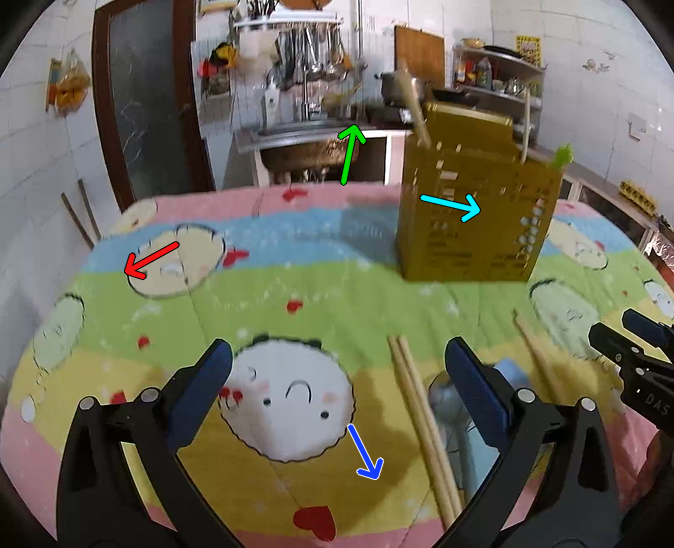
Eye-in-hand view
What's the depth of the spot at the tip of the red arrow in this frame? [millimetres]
246 mm

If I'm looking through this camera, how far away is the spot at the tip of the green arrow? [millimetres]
1046 mm

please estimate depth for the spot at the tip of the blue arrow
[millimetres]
114 mm

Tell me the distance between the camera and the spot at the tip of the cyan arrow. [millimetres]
197 mm

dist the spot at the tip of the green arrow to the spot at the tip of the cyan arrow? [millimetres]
1031 mm

